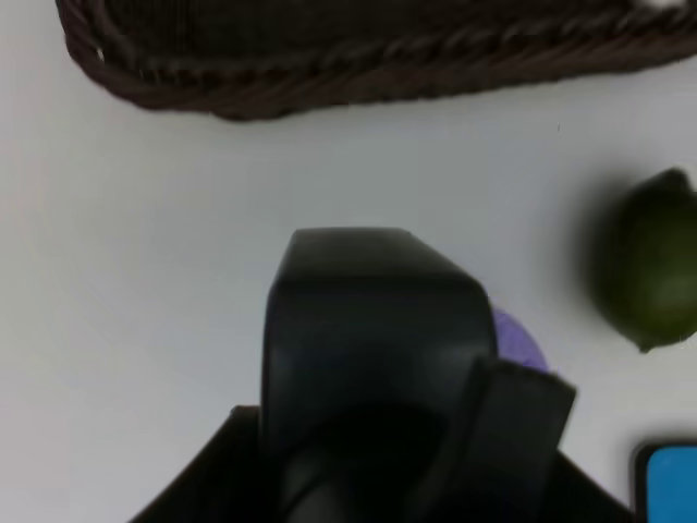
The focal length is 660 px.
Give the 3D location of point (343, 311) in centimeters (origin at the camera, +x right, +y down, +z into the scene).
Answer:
(-0.2, 0.7, 10.4)

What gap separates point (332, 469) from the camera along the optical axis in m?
0.089

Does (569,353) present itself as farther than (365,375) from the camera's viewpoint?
Yes

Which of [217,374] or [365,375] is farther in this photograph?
[217,374]

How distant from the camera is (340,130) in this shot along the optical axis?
0.324 metres

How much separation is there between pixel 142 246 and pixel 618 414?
0.800ft

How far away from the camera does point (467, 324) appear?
104 mm

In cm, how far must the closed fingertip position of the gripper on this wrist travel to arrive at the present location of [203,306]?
20.1

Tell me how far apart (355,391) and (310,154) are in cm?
23.4

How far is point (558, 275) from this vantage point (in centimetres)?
33.4

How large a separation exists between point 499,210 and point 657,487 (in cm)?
15.4

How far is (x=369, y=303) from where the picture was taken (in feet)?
0.344

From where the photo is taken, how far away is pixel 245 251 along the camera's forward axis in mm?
316

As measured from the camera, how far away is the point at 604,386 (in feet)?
1.081

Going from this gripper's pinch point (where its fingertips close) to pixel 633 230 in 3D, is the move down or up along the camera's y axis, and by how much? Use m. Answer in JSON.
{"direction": "up", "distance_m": 0.045}

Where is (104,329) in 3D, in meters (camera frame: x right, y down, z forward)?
(-0.114, 0.030, 0.304)

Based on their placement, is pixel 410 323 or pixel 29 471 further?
pixel 29 471

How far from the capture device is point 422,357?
0.102 meters

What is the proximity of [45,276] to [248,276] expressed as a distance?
9.0 cm

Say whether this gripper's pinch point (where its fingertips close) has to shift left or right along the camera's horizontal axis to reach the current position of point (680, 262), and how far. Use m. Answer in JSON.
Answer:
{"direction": "right", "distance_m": 0.134}

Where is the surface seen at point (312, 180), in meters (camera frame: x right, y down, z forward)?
(-0.020, -0.041, 0.322)

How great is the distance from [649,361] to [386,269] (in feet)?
0.865

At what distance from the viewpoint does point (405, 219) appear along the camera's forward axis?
1.072 feet

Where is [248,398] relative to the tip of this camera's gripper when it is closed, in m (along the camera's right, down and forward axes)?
(-0.052, 0.032, 0.183)
